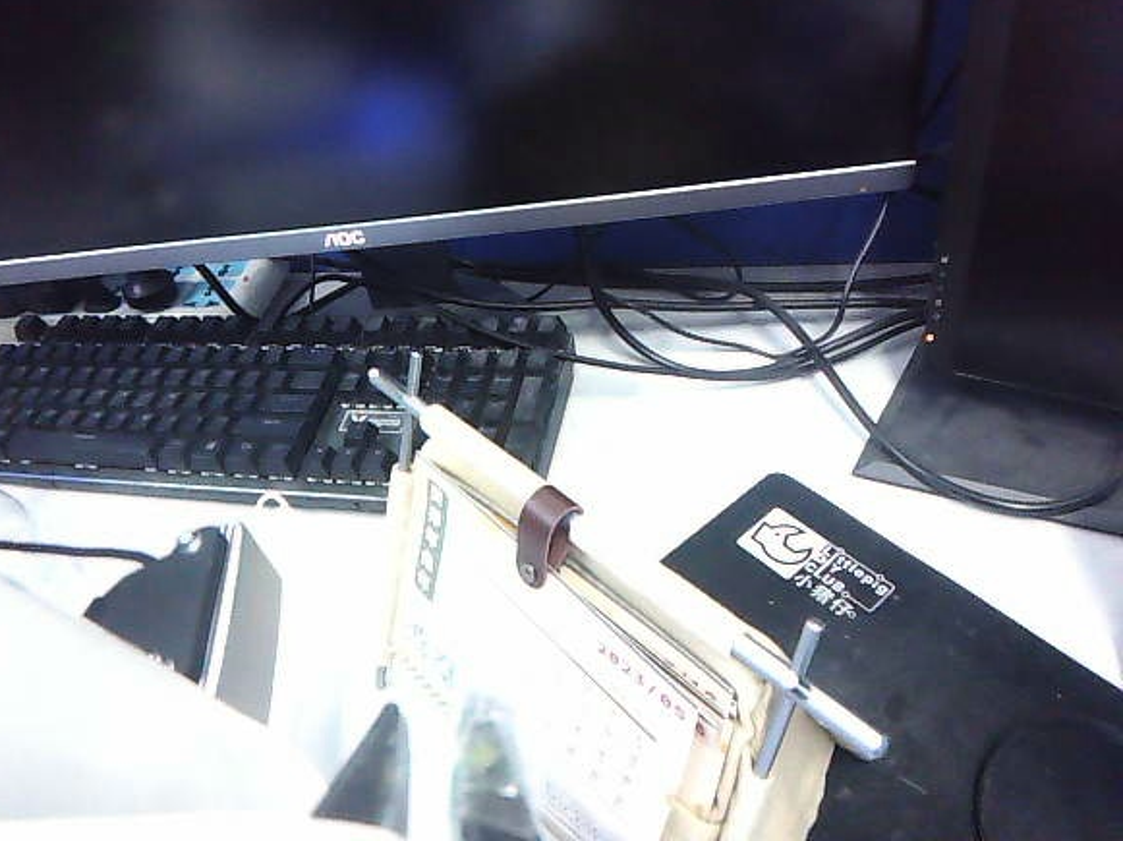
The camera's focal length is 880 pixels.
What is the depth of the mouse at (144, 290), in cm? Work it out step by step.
Physical span ≈ 4.2 cm
Endpoints: (122, 290), (176, 290)
Span in the image = 176 - 122 = 54 px
Depth = focal length × physical span / span in the image = 880 × 4.2 / 54 = 68.4 cm
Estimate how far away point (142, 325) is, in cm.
64.3
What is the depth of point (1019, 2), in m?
0.354
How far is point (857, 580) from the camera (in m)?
0.445
